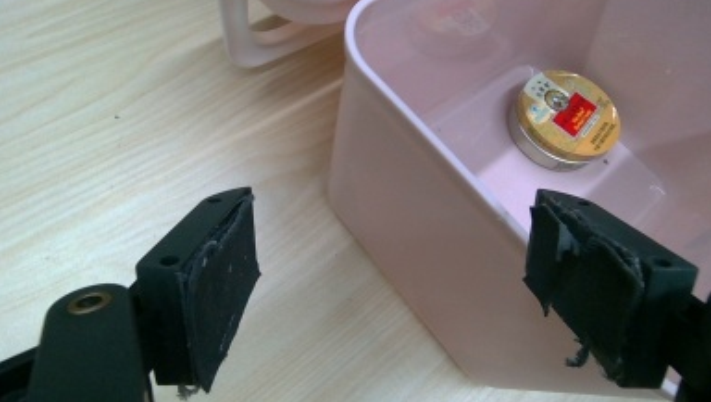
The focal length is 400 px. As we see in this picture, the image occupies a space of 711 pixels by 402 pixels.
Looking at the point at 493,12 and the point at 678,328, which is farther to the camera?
the point at 493,12

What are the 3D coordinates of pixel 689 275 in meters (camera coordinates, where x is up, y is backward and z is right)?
(-0.012, -0.064, 0.053)

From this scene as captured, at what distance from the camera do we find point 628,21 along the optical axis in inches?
9.65

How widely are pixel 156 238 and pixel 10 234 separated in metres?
0.072

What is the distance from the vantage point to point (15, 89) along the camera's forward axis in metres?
0.241

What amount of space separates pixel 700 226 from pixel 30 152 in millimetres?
420

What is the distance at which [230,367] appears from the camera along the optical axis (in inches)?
7.81

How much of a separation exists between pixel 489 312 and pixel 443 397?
0.083m

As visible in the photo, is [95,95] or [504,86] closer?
[95,95]

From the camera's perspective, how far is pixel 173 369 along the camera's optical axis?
0.069 metres

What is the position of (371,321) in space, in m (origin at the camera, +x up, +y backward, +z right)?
(-0.065, -0.217, 0.009)

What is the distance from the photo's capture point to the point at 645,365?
68 mm

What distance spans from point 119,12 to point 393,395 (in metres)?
0.305

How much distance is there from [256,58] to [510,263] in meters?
0.203

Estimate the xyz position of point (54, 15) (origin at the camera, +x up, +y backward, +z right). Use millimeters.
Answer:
(126, -268, -204)

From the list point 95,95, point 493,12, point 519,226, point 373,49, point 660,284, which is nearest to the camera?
point 660,284

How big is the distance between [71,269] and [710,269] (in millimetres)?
376

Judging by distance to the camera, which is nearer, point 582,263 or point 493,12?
point 582,263

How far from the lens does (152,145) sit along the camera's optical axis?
0.240 meters

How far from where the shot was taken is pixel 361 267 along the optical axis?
0.750ft

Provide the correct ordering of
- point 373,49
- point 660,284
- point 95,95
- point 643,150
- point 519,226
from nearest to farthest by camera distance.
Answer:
point 660,284 → point 519,226 → point 373,49 → point 95,95 → point 643,150

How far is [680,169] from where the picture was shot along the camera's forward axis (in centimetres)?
26.5

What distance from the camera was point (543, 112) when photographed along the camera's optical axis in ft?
0.857
